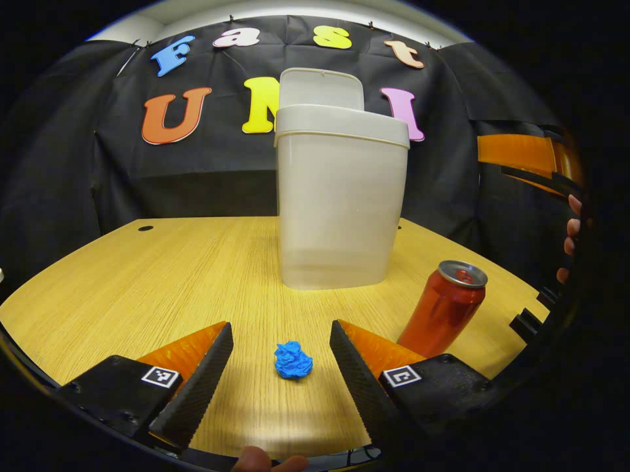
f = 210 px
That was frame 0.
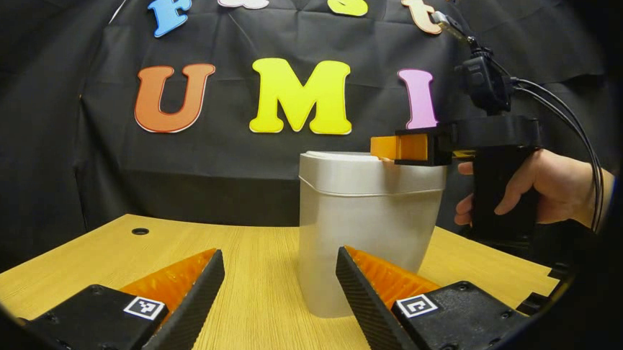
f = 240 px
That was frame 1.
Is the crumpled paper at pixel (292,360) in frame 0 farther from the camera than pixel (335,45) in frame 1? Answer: No.
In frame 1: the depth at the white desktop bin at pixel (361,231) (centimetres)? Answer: 24.8
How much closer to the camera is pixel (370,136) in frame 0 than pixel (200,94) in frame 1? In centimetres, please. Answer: 40.1
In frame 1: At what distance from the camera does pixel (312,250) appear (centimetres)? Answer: 28.5
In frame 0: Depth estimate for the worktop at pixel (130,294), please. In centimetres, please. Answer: 21.0
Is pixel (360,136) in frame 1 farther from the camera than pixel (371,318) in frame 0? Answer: Yes.
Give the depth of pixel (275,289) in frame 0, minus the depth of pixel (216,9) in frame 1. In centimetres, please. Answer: -31.0
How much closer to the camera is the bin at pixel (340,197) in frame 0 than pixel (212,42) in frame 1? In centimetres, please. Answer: 36.7
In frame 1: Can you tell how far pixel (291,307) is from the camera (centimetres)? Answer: 31.6
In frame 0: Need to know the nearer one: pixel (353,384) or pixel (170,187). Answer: pixel (353,384)
